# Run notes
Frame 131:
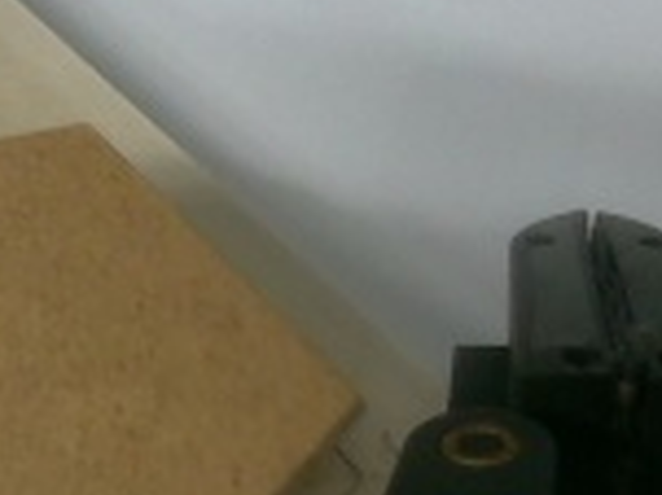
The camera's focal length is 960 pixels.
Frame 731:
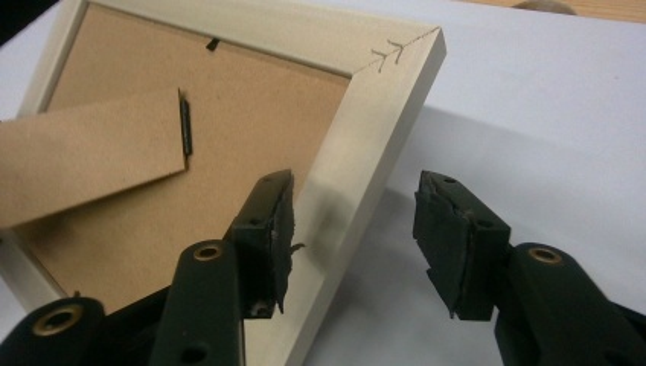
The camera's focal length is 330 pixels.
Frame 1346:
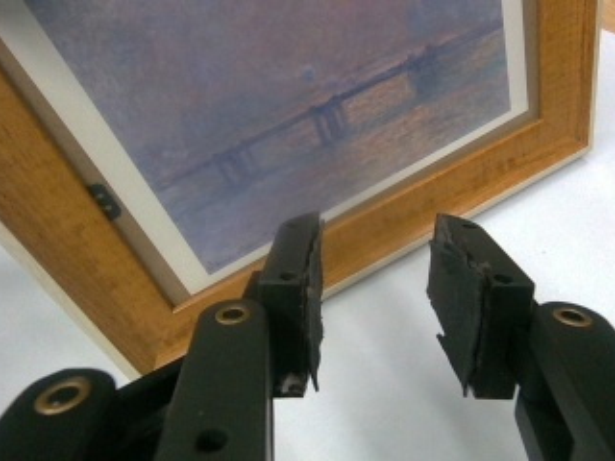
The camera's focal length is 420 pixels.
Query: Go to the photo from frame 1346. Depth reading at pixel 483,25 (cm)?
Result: about 16.8 cm
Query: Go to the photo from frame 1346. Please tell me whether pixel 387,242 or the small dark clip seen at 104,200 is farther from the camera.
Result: pixel 387,242
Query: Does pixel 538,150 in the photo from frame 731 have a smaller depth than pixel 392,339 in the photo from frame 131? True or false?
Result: false
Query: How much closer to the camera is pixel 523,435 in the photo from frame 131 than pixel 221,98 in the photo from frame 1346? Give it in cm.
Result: 7.4 cm
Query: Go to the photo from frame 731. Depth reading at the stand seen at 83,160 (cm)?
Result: about 15.2 cm
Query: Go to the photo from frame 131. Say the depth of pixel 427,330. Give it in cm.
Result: about 13.1 cm
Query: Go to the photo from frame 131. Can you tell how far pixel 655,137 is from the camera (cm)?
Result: about 13.5 cm
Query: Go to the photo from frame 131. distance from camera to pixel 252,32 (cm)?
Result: about 16.4 cm
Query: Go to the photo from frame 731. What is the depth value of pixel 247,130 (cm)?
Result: about 14.3 cm
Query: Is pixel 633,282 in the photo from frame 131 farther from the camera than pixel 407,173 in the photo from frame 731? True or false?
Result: false
